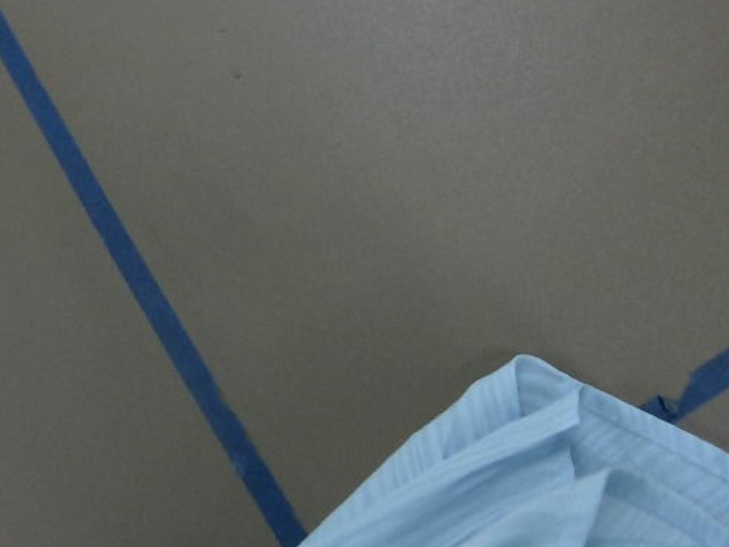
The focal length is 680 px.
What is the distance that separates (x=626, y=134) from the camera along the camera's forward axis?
0.232 metres

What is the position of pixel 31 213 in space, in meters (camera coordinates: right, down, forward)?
(-0.132, -0.024, 0.271)

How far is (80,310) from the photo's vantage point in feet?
0.853

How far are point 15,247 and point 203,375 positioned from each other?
0.314 ft

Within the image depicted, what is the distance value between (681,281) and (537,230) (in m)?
0.048

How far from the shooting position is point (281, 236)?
25.0cm

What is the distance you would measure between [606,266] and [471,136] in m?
0.066

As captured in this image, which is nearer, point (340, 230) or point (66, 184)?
point (340, 230)

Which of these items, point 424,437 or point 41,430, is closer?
point 424,437

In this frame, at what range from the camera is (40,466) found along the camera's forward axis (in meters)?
0.252

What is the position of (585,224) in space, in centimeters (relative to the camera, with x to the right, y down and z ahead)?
(7.5, -1.7, 22.9)

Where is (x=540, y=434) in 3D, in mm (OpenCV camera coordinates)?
(53, 48, 205)

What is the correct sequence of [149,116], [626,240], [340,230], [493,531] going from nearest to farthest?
[493,531] → [626,240] → [340,230] → [149,116]

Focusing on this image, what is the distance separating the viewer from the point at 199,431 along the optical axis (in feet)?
0.796

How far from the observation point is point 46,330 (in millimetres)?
261

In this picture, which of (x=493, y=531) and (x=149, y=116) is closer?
(x=493, y=531)

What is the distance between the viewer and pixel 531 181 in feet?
0.773

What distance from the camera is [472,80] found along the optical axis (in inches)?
9.68

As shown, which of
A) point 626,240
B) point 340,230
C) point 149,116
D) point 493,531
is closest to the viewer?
point 493,531

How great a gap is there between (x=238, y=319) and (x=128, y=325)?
0.043 metres

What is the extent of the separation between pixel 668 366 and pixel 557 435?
45mm

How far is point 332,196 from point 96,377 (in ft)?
0.363

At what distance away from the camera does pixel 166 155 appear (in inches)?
10.38
